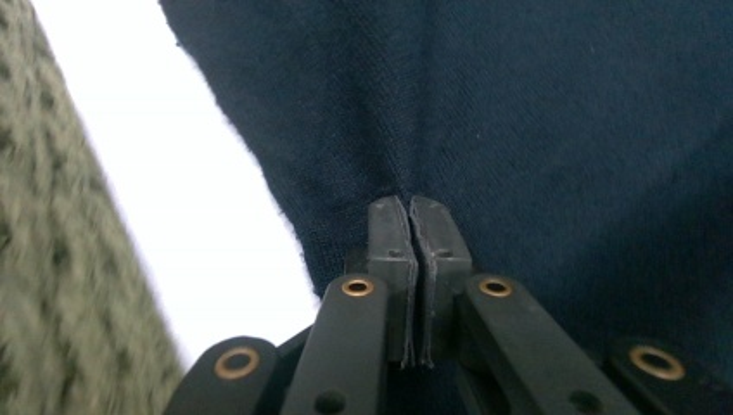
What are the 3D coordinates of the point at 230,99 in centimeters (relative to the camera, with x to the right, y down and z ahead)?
(-4.2, -3.3, 11.6)

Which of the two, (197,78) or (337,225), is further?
(197,78)

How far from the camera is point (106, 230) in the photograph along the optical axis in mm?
103

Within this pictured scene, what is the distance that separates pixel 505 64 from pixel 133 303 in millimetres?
128

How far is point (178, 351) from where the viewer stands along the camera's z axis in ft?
0.340

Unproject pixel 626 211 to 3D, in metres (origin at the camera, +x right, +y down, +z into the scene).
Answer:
(0.072, 0.001, 0.104)

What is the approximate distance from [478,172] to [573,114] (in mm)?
37

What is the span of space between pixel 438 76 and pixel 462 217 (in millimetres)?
45

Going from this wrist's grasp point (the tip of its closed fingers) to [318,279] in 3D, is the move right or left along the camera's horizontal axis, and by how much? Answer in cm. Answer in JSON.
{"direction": "left", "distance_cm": 2.2}

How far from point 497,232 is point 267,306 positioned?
68 millimetres

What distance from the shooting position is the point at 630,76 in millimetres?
118

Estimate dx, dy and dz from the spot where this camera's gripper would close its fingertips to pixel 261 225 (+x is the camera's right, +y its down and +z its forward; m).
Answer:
(-0.042, -0.002, 0.003)

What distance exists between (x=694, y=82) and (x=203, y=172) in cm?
15.9

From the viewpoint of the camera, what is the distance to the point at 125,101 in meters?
0.130

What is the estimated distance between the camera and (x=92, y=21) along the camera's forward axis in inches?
5.52

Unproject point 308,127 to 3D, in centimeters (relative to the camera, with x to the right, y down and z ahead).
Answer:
(-1.7, -2.4, 11.0)

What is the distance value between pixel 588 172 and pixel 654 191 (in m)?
0.018

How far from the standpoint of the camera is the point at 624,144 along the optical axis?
112mm

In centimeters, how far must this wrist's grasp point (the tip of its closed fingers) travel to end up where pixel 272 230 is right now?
3.9

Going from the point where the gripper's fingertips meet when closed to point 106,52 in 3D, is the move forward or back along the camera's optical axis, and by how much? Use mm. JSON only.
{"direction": "forward", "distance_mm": 22}

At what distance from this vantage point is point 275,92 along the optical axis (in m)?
0.115

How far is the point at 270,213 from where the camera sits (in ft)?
0.373

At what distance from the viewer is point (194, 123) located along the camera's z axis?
0.127m
